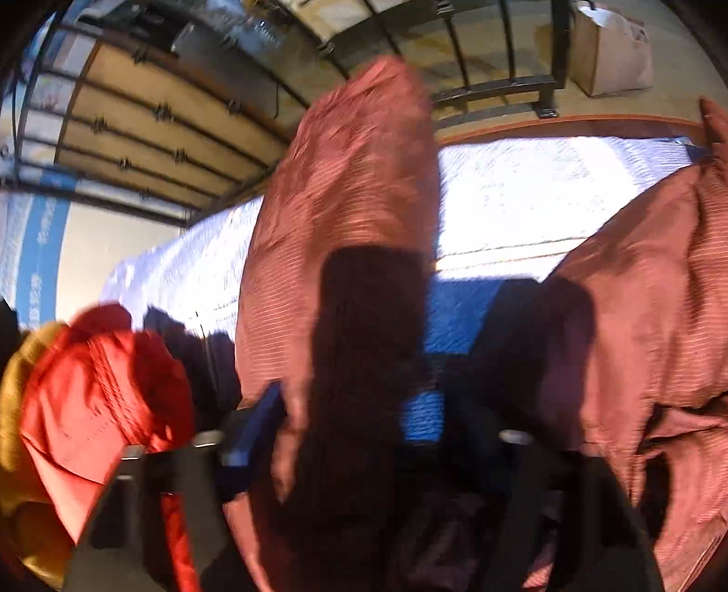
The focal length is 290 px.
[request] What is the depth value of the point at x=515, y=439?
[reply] 6.3 centimetres
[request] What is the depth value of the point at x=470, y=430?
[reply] 7.4 centimetres
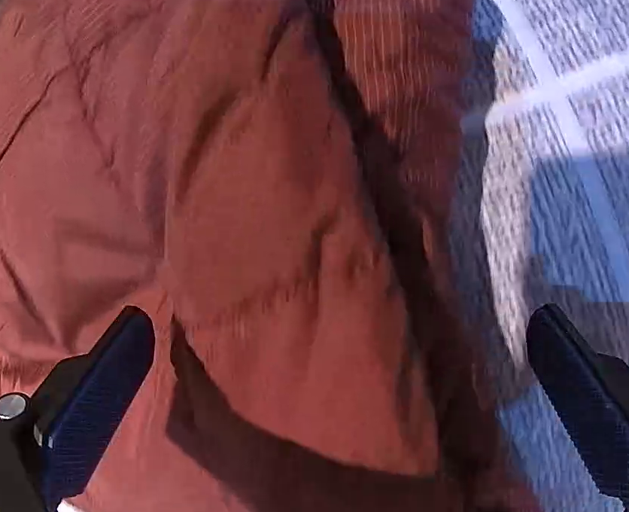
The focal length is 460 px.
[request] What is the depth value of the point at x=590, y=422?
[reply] 7.8 centimetres
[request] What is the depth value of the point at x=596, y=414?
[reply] 7.6 centimetres
